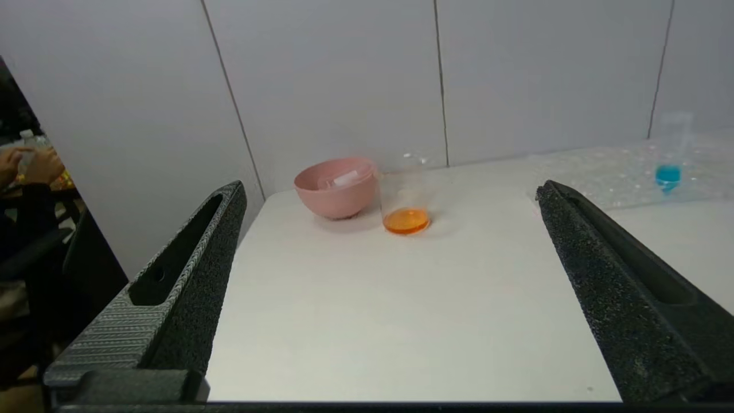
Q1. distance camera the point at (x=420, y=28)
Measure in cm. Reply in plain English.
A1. The point at (x=420, y=28) lies at roughly 65.3 cm from the camera.

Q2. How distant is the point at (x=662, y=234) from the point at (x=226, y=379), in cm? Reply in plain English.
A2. As the crow flies, the point at (x=226, y=379) to the point at (x=662, y=234) is 54.6 cm.

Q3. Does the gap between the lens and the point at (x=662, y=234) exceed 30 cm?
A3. yes

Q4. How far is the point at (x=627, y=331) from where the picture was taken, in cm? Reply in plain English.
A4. The distance between the lens and the point at (x=627, y=331) is 7.8 cm.

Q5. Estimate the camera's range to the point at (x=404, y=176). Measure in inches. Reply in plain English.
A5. Along the camera's viewing axis, the point at (x=404, y=176) is 29.1 in out.

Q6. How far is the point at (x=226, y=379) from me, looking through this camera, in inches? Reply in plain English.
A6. Seen from the camera, the point at (x=226, y=379) lies at a depth of 15.2 in.

